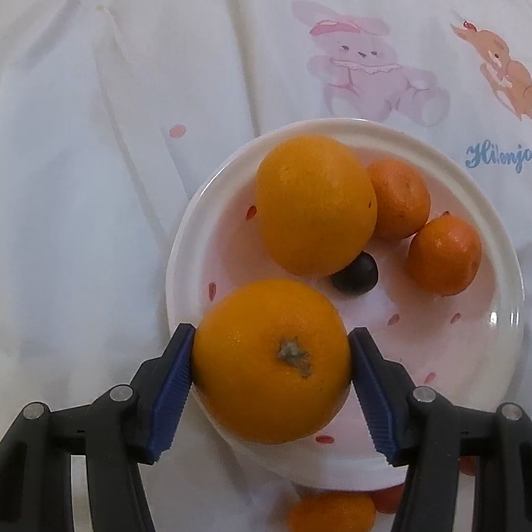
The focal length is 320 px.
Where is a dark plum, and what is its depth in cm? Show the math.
Pixel: (357, 275)
Edge pixels: (340, 291), (376, 263)
Apparent span = sqrt((376 - 340)^2 + (291 - 263)^2) = 46 px
Actual span: about 2.4 cm
Depth = focal length * actual span / apparent span = 320 * 2.4 / 46 = 16.7 cm
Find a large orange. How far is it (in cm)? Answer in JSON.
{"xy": [270, 359], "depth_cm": 9.0}
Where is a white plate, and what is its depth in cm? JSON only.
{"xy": [496, 359], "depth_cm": 13.9}
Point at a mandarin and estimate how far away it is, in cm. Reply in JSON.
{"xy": [332, 521], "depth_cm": 10.5}
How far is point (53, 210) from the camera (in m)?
0.148
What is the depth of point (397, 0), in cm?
23.4
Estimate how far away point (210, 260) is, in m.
0.151
